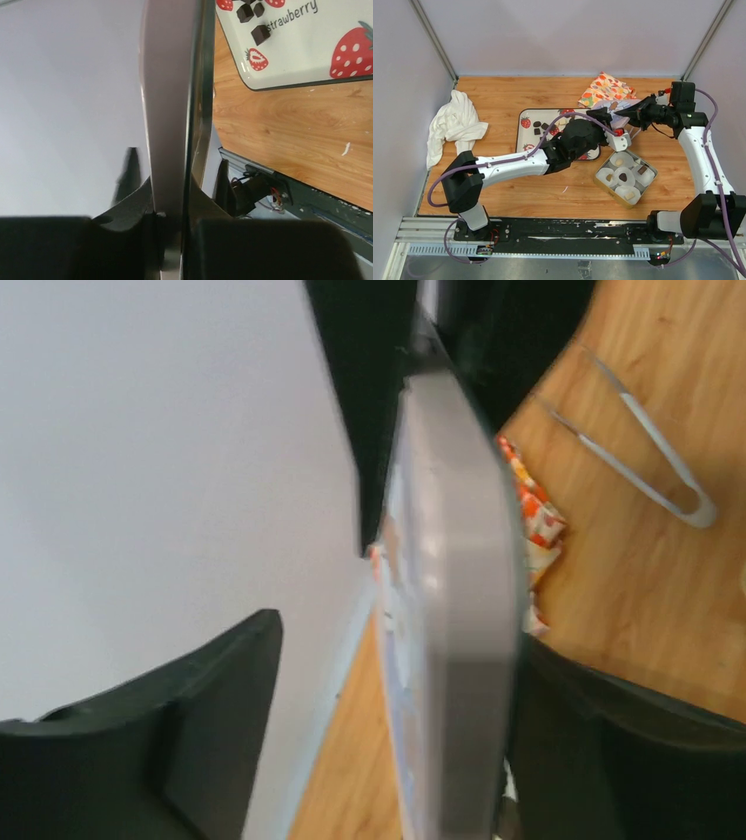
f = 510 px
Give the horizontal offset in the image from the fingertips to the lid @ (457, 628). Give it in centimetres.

Something like 1.1 centimeters to the right.

